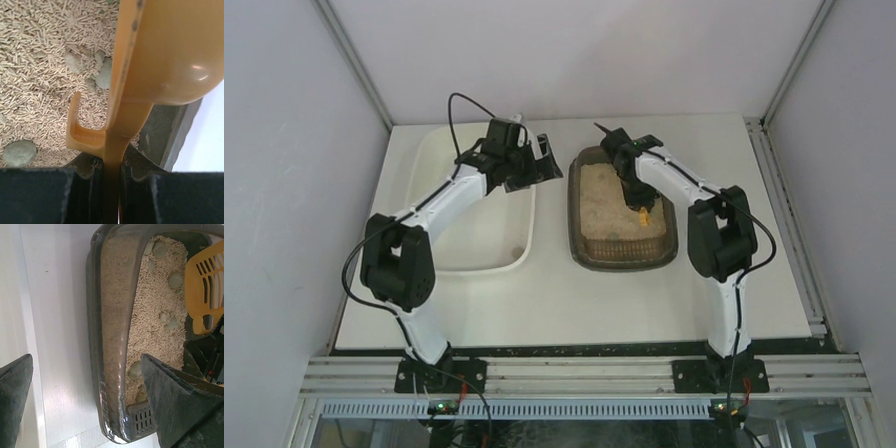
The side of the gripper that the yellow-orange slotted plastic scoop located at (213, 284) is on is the right.
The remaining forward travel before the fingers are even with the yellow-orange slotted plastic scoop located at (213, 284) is 15 cm.
